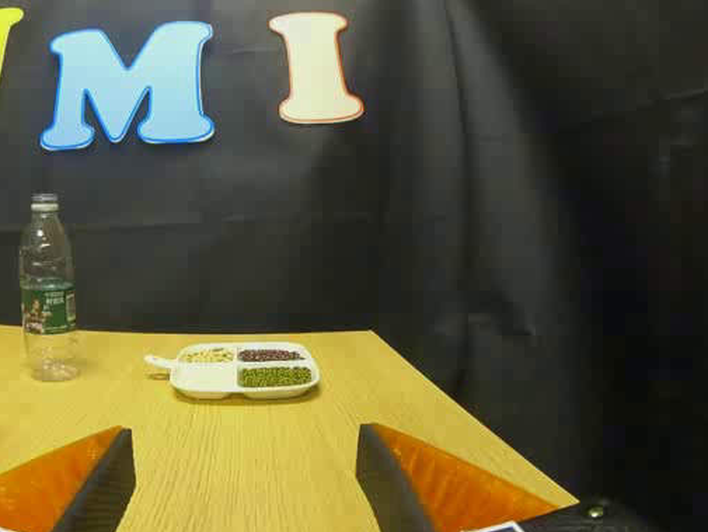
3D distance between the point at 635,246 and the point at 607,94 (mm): 263
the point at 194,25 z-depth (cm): 80.2
